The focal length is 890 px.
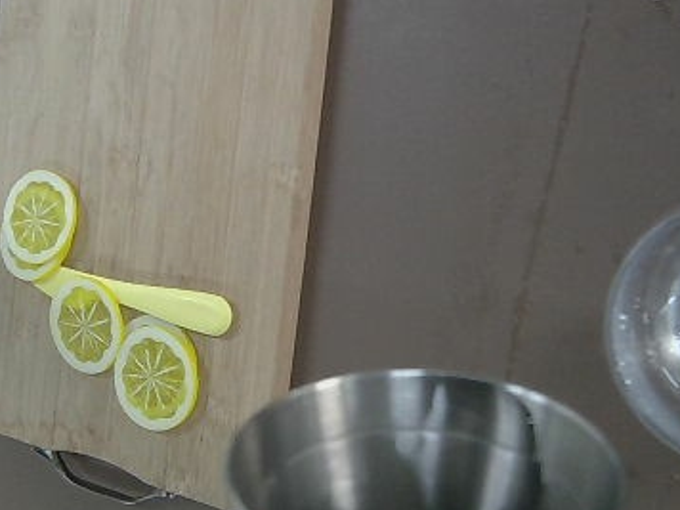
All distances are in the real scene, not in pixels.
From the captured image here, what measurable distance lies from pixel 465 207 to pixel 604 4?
0.367ft

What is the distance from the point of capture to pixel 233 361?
481 mm

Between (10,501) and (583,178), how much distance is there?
1.396 feet

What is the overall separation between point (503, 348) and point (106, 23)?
30.0cm

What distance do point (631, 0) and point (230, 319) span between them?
25.3cm

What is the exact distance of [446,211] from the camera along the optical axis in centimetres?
44.0

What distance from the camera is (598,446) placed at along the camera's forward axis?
0.18 m

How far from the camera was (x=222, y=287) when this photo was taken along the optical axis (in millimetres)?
485

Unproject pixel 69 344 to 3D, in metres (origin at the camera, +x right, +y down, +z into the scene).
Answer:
(-0.162, 0.054, 0.530)

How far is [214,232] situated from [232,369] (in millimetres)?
76

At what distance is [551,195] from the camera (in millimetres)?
415

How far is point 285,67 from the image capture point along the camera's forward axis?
0.47 m

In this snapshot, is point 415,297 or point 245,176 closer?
point 415,297

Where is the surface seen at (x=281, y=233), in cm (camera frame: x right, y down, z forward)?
(-3.1, -1.1, 46.8)

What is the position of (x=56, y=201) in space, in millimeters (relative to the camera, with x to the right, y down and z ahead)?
(-171, -32, 534)

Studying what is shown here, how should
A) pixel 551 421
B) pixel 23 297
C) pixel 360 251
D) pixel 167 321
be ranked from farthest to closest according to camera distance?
pixel 23 297 > pixel 167 321 > pixel 360 251 > pixel 551 421

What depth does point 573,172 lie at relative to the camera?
41.0 cm

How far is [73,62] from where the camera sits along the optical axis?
1.767ft

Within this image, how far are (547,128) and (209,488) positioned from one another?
26.2 cm

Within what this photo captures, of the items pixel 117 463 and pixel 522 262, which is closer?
pixel 522 262

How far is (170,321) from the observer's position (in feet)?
1.62

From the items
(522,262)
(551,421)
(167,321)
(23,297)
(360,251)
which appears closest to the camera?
(551,421)

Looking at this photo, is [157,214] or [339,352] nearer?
[339,352]
